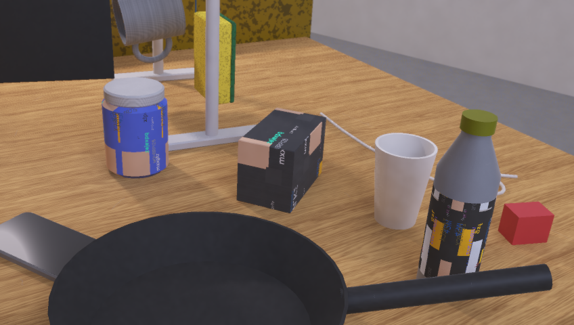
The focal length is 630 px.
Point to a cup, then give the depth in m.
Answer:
[401, 178], 0.664 m

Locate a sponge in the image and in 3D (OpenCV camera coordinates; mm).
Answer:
(224, 57), at (-84, -141, 838)

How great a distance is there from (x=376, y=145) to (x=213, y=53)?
0.886ft

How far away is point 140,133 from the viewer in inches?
29.18

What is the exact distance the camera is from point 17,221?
0.654 meters

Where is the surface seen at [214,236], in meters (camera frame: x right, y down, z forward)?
(-0.072, 0.073, 0.619)

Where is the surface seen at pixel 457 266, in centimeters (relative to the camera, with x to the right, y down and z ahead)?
(15.6, 9.5, 57.4)

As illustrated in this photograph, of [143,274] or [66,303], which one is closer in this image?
[66,303]

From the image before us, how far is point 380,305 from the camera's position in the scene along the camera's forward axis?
516 mm

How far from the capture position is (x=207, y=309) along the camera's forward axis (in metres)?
0.551

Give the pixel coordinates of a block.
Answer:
(525, 223)

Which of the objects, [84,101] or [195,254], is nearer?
[195,254]

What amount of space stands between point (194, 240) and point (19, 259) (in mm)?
165

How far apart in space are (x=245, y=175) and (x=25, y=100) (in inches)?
18.19

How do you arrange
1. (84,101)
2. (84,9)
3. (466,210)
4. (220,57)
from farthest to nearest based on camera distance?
(84,101)
(220,57)
(84,9)
(466,210)

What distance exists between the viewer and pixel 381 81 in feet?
3.853

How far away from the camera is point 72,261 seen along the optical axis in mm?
534

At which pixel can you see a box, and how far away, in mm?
[280,159], 692 mm

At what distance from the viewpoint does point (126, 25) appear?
0.904 m

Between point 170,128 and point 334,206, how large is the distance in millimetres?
306

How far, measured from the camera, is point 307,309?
1.829 ft
